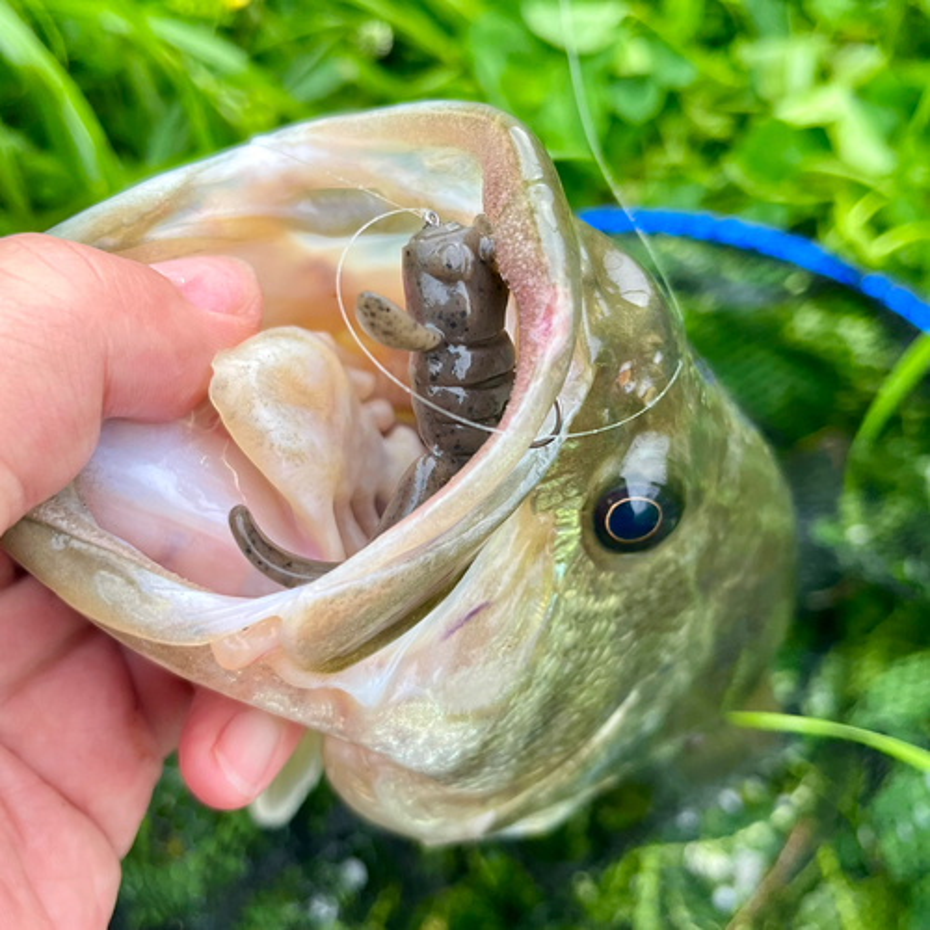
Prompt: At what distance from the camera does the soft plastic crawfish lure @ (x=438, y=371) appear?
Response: The depth is 19.0 centimetres.

